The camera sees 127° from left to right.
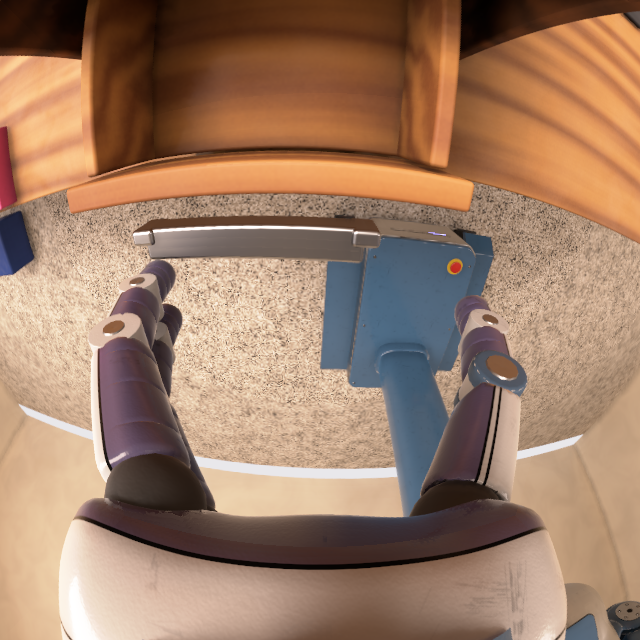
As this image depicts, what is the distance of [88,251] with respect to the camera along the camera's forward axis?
3.169 feet

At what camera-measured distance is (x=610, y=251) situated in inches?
35.61

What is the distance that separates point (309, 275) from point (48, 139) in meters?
0.94

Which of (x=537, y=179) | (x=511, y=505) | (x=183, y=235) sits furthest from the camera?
(x=537, y=179)

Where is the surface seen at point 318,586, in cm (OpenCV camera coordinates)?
(0.0, 2.7, 2.1)

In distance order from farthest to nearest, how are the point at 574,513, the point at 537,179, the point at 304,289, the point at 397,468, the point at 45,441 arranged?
1. the point at 45,441
2. the point at 574,513
3. the point at 304,289
4. the point at 397,468
5. the point at 537,179

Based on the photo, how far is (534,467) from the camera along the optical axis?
2034mm

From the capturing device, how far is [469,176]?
18.0 centimetres

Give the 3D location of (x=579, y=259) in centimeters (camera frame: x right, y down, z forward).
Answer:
(122.3, -28.5, 95.3)

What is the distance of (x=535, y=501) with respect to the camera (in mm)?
1743

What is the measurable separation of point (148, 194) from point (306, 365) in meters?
1.26

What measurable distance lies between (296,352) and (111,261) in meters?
0.93

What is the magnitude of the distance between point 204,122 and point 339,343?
0.88 meters

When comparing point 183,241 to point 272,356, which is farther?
point 272,356

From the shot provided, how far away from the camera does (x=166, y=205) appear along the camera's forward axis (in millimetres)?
882

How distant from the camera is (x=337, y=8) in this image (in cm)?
8.8

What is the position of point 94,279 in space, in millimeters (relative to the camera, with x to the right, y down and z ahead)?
(-1047, -188, 1049)

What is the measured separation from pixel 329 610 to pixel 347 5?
0.21m

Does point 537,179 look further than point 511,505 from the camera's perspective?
Yes

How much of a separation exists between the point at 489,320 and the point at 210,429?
191.1cm

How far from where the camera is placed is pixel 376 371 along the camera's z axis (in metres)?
0.96

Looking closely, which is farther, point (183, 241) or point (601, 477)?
point (601, 477)

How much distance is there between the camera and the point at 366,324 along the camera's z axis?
0.85 m
